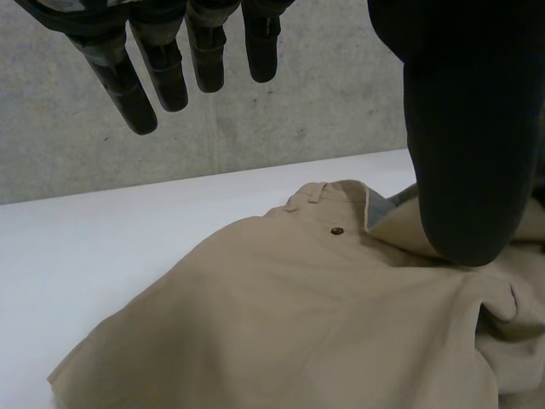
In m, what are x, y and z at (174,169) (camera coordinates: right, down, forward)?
(-0.209, -0.080, 0.712)

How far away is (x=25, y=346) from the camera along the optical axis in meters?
0.268

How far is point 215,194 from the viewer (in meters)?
0.615

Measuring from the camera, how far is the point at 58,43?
0.565 m

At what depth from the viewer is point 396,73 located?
0.847 meters

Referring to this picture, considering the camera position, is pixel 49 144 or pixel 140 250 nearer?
pixel 140 250

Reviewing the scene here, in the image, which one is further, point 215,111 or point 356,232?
point 215,111

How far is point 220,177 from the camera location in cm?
72.7

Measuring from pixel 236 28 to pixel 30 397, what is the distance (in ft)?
2.177

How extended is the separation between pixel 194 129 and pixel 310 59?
30.4 cm

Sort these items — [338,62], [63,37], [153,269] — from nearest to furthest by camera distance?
1. [153,269]
2. [63,37]
3. [338,62]

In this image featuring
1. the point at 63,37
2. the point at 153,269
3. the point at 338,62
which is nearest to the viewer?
the point at 153,269

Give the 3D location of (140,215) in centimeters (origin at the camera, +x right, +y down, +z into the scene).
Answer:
(-21.2, 1.2, 53.4)

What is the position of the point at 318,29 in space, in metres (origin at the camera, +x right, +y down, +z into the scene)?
(0.098, -0.391, 0.729)

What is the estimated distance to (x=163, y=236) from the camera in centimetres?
45.4

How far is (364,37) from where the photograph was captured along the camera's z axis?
780 mm

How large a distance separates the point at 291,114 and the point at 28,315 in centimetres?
62.5

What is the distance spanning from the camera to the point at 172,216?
525 millimetres

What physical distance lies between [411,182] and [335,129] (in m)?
0.266

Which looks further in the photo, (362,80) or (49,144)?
(362,80)

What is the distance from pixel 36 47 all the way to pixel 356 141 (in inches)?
27.35

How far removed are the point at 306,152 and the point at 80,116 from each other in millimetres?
488

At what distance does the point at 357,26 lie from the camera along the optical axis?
2.505 ft
